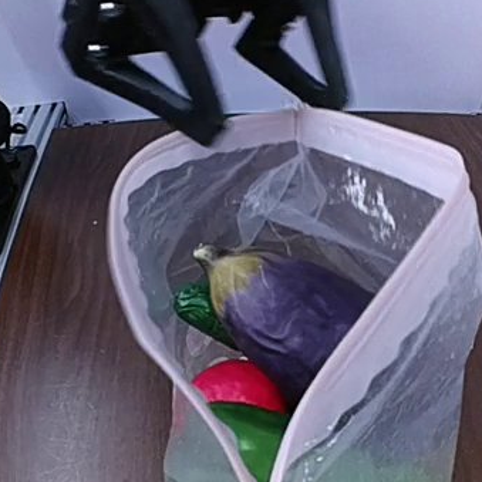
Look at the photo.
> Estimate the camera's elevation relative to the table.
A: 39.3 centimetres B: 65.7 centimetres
A: 39.3 centimetres
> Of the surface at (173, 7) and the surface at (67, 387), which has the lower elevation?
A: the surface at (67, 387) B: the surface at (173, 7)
A: the surface at (67, 387)
